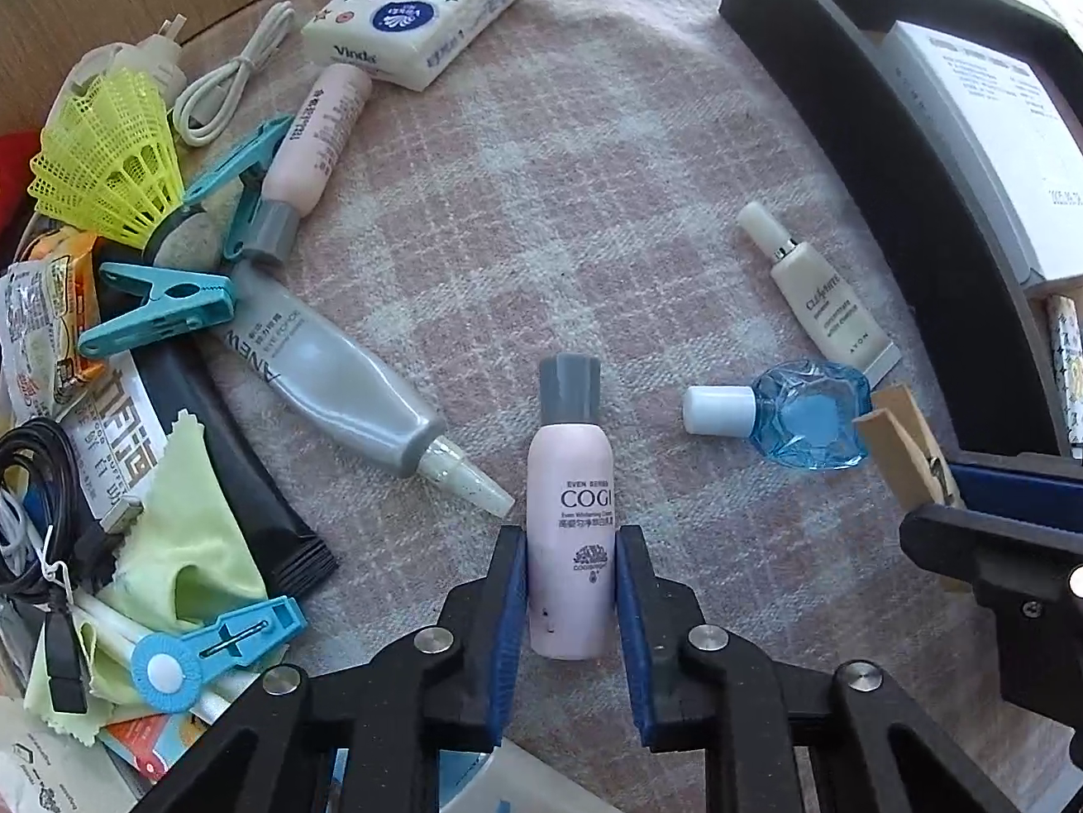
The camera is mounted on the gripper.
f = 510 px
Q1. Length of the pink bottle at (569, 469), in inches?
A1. 3.0 in

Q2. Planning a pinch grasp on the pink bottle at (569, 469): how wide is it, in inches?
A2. 0.8 in

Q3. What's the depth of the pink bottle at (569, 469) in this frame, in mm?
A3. 117 mm

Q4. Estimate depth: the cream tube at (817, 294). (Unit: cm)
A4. 14.2 cm

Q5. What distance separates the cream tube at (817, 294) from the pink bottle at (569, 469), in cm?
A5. 9.4 cm

